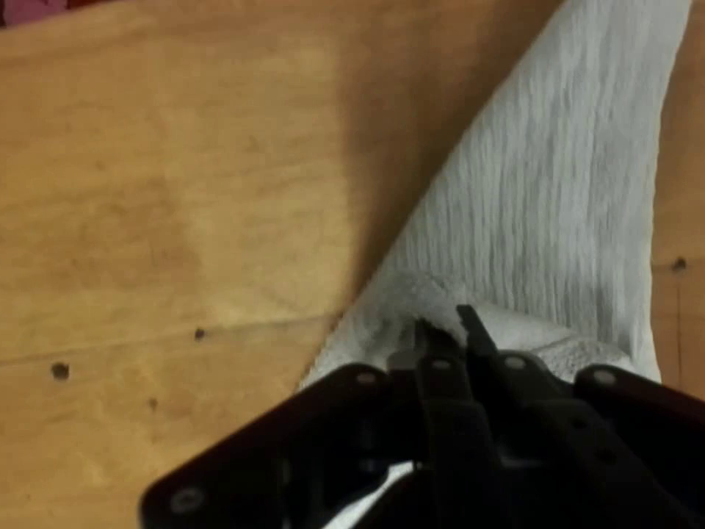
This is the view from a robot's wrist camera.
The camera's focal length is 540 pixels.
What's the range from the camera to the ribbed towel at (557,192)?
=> About 0.205 meters
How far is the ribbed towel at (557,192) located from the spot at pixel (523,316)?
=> About 0.050 meters
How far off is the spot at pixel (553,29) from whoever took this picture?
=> About 0.191 meters
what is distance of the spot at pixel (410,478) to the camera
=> About 0.094 meters
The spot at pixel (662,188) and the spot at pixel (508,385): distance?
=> About 0.143 meters
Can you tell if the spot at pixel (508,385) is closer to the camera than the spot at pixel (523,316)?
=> Yes
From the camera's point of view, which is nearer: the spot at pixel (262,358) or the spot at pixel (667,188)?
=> The spot at pixel (667,188)
